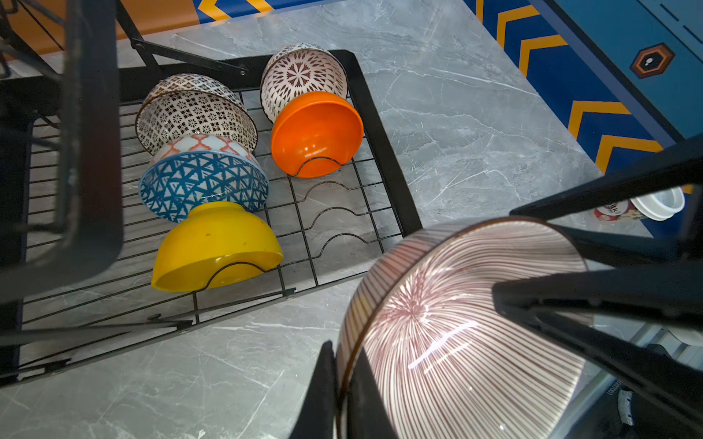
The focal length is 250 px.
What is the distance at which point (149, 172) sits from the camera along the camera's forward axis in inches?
8.51

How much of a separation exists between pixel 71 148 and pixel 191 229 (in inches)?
5.60

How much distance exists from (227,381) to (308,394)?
0.254m

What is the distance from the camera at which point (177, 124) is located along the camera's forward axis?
237 millimetres

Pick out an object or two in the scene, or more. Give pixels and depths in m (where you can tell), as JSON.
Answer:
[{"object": "yellow bowl", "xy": [217, 244], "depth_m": 0.191}, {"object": "orange bowl", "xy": [316, 133], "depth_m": 0.313}, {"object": "dish rack", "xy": [383, 148]}, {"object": "blue bowl", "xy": [201, 186], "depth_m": 0.225}]

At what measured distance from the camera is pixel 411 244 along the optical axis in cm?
9.1

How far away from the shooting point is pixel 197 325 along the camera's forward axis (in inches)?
10.52

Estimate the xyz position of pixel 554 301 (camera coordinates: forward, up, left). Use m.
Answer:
(0.096, -0.032, -0.082)

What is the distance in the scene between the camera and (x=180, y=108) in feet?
0.762

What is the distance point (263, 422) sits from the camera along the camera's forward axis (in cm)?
25.2

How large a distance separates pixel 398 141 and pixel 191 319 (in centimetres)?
35.9

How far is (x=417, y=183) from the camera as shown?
0.378 m

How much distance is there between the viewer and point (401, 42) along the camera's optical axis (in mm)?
474

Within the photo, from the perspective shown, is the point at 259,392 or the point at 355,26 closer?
the point at 259,392

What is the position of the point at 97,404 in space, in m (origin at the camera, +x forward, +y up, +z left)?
(0.236, -0.170, 0.238)

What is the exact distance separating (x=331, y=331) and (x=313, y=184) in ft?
0.587

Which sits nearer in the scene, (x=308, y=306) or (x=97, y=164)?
(x=97, y=164)

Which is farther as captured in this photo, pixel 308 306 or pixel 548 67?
pixel 548 67
